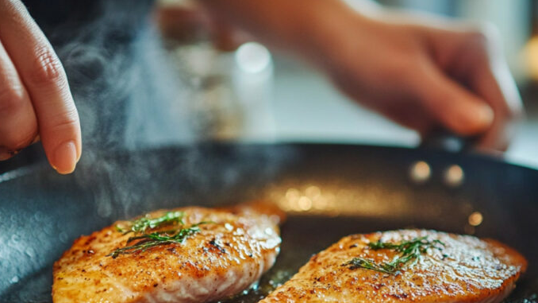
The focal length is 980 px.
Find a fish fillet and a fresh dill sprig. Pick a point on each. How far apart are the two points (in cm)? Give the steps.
Fish fillet: pixel (397, 293), depth ≈ 36.2 cm
Fresh dill sprig: pixel (400, 259), depth ≈ 38.8 cm
Offset across the image ≈ 1.2 cm
Depth offset = 38.8 - 36.2 = 2.6 cm
Total distance = √(offset across the image² + depth offset²) = √(1.2² + 2.6²) = 2.9 cm
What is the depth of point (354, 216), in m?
0.479
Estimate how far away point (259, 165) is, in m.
0.500
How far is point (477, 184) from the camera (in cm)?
46.3
